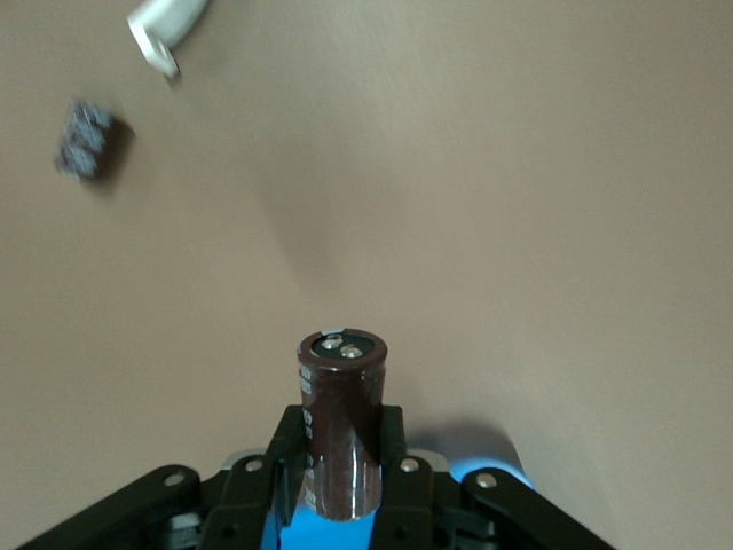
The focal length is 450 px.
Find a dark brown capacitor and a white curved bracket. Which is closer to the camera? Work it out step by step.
Dark brown capacitor: pixel (341, 361), depth ~ 14.3 cm
White curved bracket: pixel (158, 23), depth ~ 27.3 cm
Comparison: 14.3 < 27.3
Answer: dark brown capacitor
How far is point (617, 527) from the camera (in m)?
0.30
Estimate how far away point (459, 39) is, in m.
0.28
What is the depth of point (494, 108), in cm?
27.7
